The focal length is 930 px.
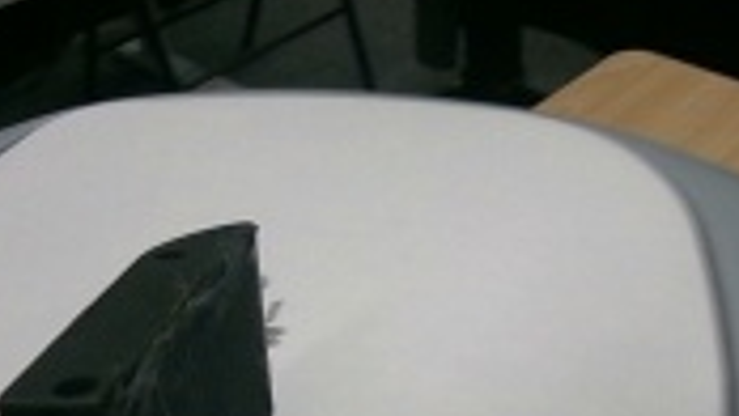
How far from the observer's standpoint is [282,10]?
2415 millimetres

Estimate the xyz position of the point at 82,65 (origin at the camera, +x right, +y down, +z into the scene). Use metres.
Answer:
(-0.651, -0.321, 2.295)

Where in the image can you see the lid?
(452, 328)

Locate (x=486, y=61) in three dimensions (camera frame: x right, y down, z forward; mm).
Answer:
(209, -256, 1647)

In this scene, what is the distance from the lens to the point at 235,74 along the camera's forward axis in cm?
219.4

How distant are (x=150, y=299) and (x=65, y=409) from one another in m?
0.020

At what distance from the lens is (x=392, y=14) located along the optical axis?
7.578ft

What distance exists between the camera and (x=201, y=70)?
2.219 m

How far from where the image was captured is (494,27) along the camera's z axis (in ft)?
5.245

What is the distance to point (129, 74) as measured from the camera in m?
2.201

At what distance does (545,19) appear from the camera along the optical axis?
4.875 ft

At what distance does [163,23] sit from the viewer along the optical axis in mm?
2392

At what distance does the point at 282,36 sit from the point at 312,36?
70 mm
